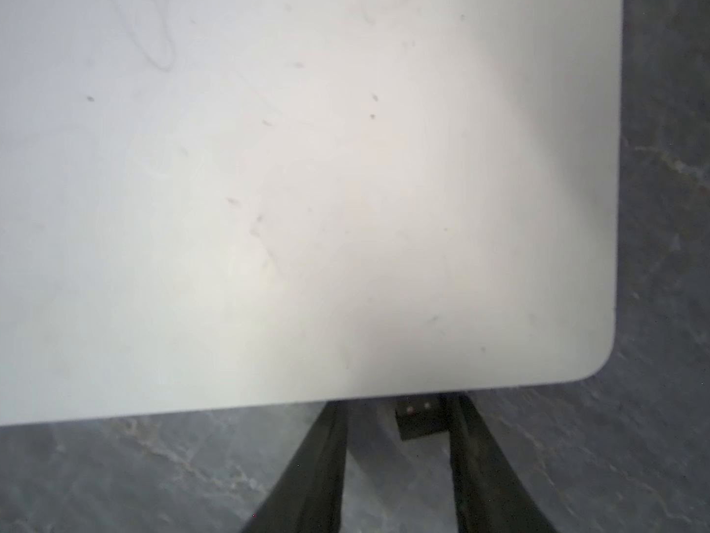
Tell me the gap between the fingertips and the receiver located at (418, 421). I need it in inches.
0.3 inches

